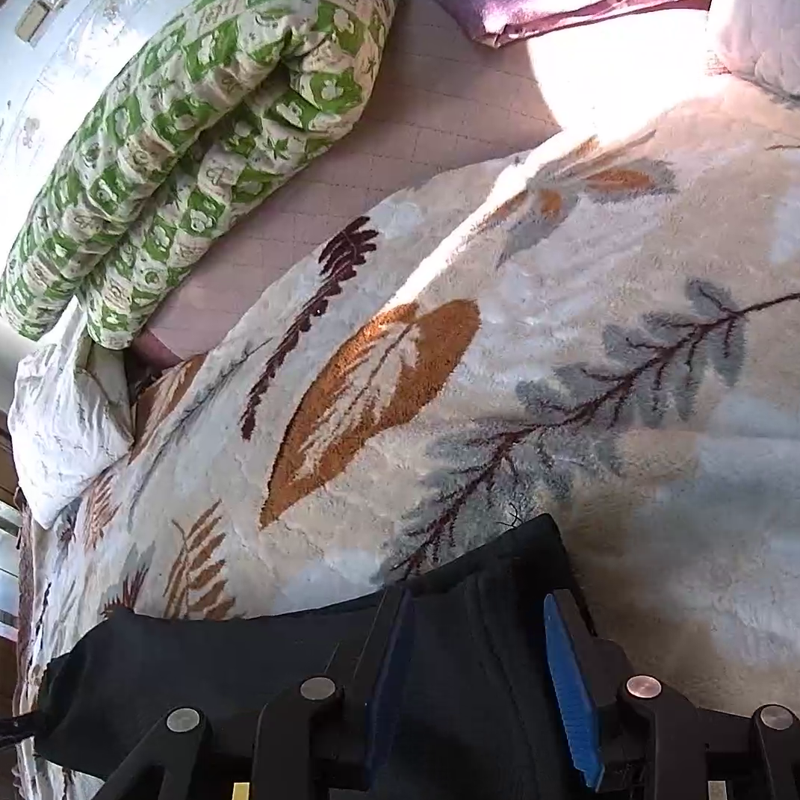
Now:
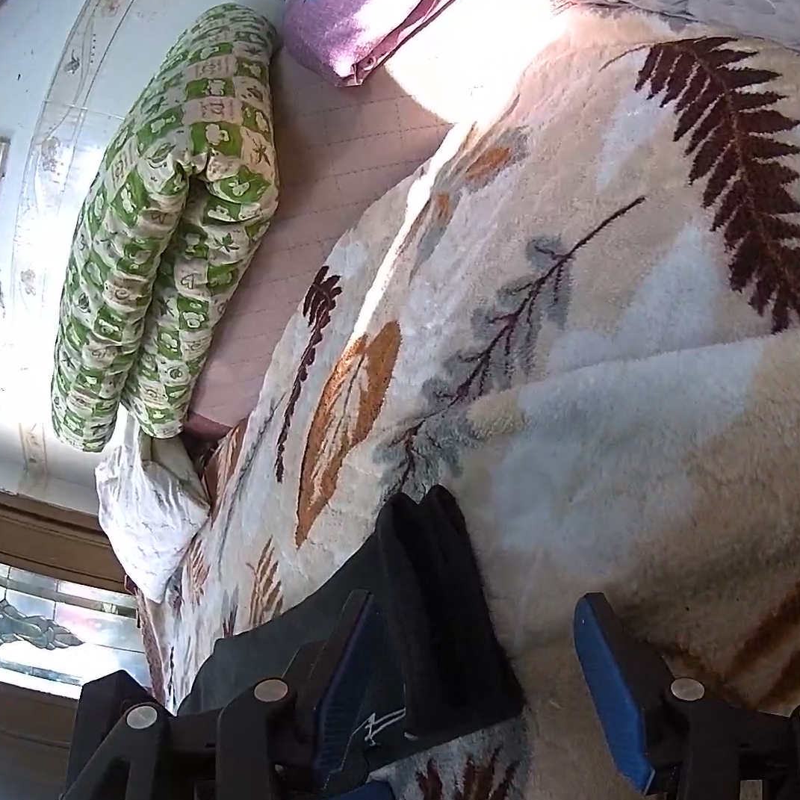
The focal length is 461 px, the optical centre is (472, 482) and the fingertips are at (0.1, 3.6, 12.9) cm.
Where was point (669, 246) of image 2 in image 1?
out of view
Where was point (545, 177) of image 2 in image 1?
[705, 224]
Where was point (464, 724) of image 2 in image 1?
out of view
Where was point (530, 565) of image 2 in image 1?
[676, 632]
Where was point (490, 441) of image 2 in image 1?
[632, 480]
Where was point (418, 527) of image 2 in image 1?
[539, 564]
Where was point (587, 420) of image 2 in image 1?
[764, 493]
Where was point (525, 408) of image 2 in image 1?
[701, 461]
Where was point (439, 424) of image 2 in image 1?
[567, 441]
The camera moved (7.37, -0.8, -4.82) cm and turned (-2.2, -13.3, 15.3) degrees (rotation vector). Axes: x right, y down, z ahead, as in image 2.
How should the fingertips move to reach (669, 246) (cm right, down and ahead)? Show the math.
Match in image 1: out of view, so can't triangulate
Depth ≈ 13.2 cm
Right of the camera ≈ 6.8 cm
Down from the camera ≈ -8.1 cm
From the fingertips = (right, down, depth) − fingertips = (6.8, -8.1, 13.2) − (0.1, 3.6, 12.9) = (6.7, -11.7, 0.3) cm
Between the fingers? no
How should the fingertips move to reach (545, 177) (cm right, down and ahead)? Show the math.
Match in image 1: (705, 224)
Lens distortion: too large to triangulate
Depth ≈ 19.0 cm
Right of the camera ≈ 3.6 cm
Down from the camera ≈ -15.1 cm
From the fingertips = (right, down, depth) − fingertips = (3.6, -15.1, 19.0) − (0.1, 3.6, 12.9) = (3.5, -18.7, 6.1) cm
Between the fingers? no
